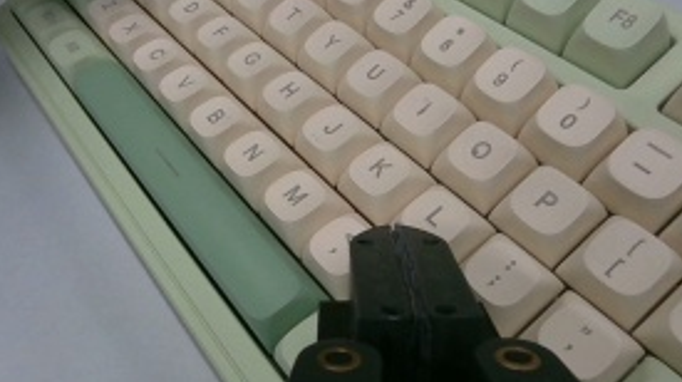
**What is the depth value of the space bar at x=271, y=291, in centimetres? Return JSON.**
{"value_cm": 11.9}

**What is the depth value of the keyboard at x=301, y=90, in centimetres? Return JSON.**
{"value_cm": 14.6}

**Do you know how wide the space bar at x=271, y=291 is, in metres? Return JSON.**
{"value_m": 0.017}

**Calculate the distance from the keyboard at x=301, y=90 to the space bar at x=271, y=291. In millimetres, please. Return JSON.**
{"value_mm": 58}

